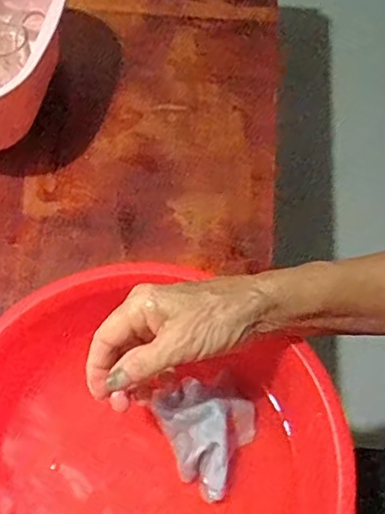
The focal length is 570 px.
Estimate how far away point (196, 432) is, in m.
0.425
